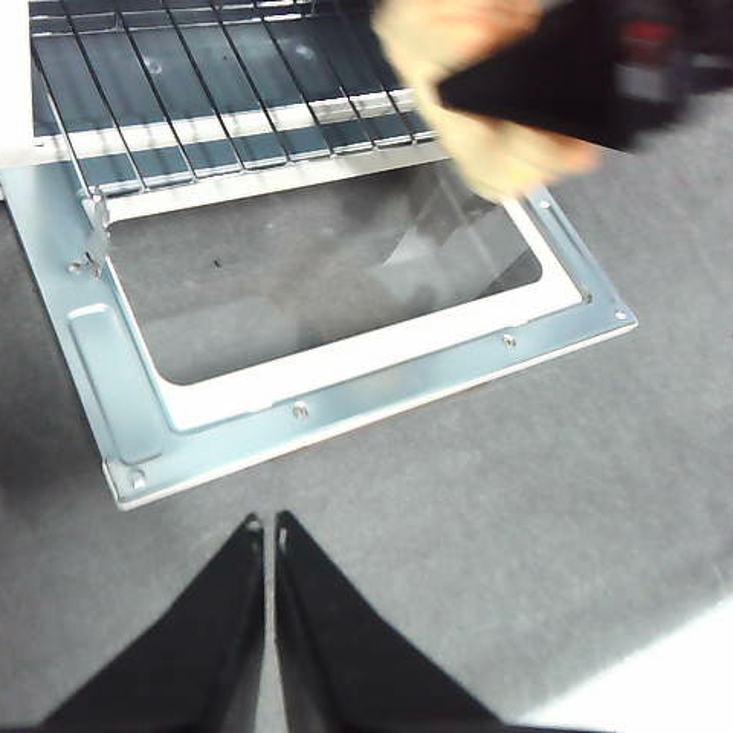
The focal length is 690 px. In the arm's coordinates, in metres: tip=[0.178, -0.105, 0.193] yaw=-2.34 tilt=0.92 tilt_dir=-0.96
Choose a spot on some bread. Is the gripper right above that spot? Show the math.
Bread: at (495, 150)
Spot straight below the gripper: (167, 652)
Gap right in the picture: about 0.100 m
Gap up in the picture: about 0.167 m
Picture right, in the arm's axes = (cos(yaw), sin(yaw)) = (cos(-2.34), sin(-2.34)) = (-0.696, -0.718)
Picture up, in the arm's axes = (-sin(yaw), cos(yaw)) = (0.718, -0.696)
Move = gap right * picture right + gap up * picture up = 0.100 * (-0.696, -0.718) + 0.167 * (0.718, -0.696) = (0.050, -0.188) m
Goal = tip + move = (0.178, -0.105) + (0.050, -0.188) = (0.228, -0.293) m
Length of the move = sqrt(0.050^2 + (-0.188)^2) = 0.195 m
Lined up (within 0.02 m)? 0.195 >= 0.02, so no
